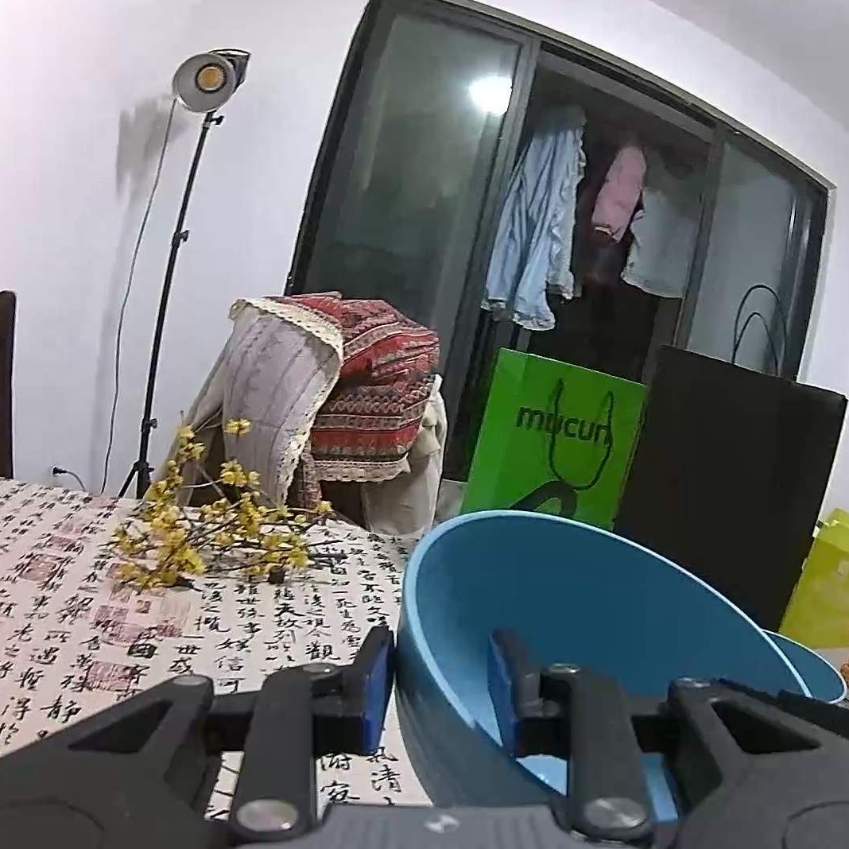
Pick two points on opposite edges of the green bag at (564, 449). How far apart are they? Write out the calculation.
Physical size ≈ 19.6 cm
Edges: (481, 429), (628, 465)
Apparent size = sqrt((628 - 481)^2 + (465 - 429)^2) = 151 px
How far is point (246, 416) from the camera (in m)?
1.130
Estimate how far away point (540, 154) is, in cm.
261.9
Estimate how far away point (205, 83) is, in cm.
132.8
